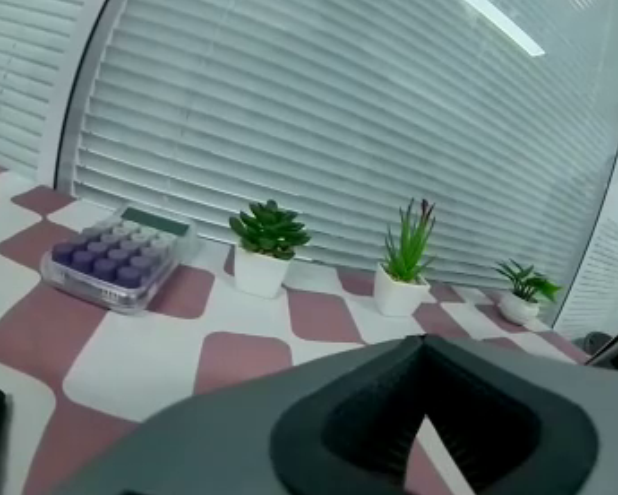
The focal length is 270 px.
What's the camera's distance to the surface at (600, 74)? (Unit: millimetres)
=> The z-distance from the camera to the surface at (600, 74) is 299 millimetres.
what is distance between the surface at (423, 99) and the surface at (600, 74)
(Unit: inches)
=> The straight-line distance between the surface at (423, 99) and the surface at (600, 74) is 21.0 inches.
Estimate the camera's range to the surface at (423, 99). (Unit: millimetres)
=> Relative to the camera, the surface at (423, 99) sits at a depth of 341 millimetres.
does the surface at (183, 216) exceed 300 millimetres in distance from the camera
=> yes
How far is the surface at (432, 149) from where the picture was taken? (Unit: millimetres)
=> In this image, the depth of the surface at (432, 149) is roughly 372 millimetres.
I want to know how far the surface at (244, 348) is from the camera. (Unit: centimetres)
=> Relative to the camera, the surface at (244, 348) sits at a depth of 21.4 centimetres.
